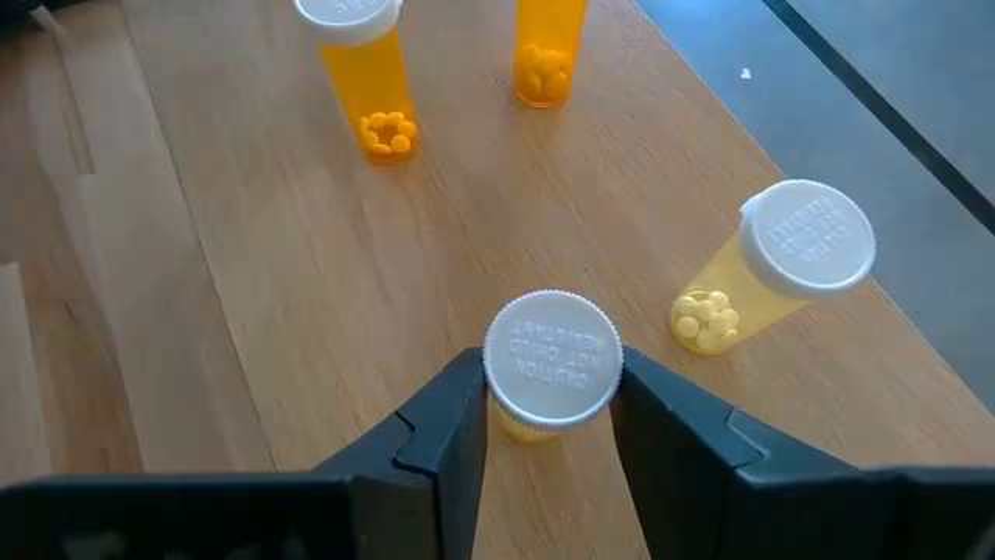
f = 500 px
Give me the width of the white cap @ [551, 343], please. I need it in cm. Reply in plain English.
The width of the white cap @ [551, 343] is 2.6 centimeters.
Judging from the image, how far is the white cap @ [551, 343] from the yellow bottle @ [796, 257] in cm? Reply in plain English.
As the crow flies, the white cap @ [551, 343] to the yellow bottle @ [796, 257] is 5.4 centimeters.
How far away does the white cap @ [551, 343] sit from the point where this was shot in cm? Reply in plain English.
Measured from the camera, the white cap @ [551, 343] is 9.6 centimeters away.
